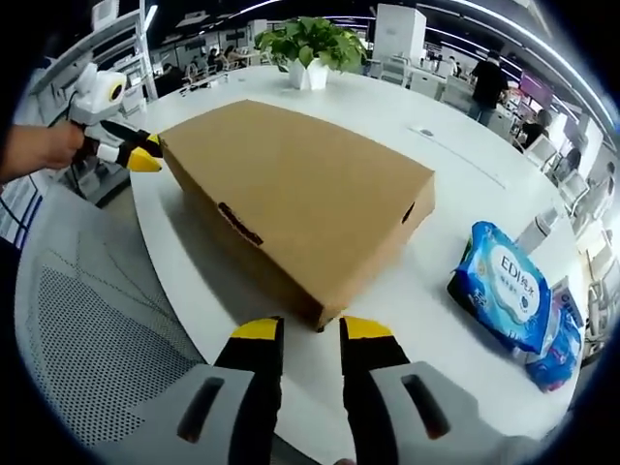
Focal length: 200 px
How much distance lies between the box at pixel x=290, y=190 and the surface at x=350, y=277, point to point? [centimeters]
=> 6.8 cm
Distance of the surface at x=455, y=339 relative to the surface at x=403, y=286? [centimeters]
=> 8.5 cm
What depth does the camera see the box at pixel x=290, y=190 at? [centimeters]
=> 12.8 cm
